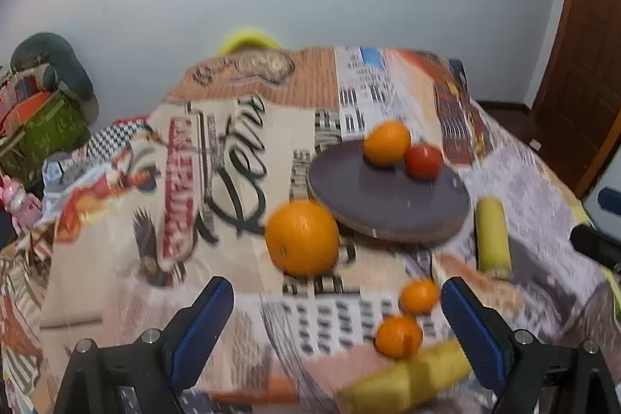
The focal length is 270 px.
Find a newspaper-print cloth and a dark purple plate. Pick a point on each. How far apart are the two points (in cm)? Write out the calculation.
Newspaper-print cloth: at (176, 213), depth: about 27.2 cm
Dark purple plate: at (380, 203), depth: about 30.6 cm
Difference in the image plane: about 23.3 cm
Depth difference = 30.6 - 27.2 = 3.4 cm
Distance = sqrt(difference in the image plane^2 + depth difference^2) = sqrt(23.3^2 + 3.4^2) = 23.5 cm
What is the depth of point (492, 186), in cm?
34.0
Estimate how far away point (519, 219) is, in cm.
30.3
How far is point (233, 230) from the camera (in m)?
0.268
